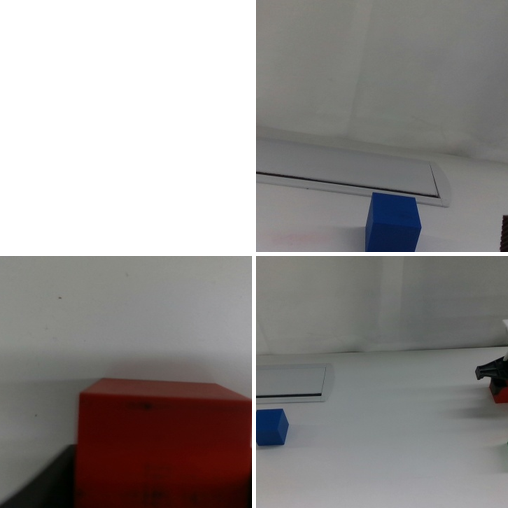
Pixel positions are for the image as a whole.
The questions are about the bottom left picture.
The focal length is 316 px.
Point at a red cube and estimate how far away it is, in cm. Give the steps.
Location: (163, 444)
Edges: (78, 442), (251, 450)
Span in the image = √((251 − 78)² + (450 − 442)²) = 173 px
Actual span ≈ 5.3 cm
Depth = focal length × actual span / span in the image = 316 × 5.3 / 173 = 9.7 cm
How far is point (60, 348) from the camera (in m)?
0.138
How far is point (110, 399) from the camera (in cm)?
9.3
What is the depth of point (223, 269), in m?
0.138
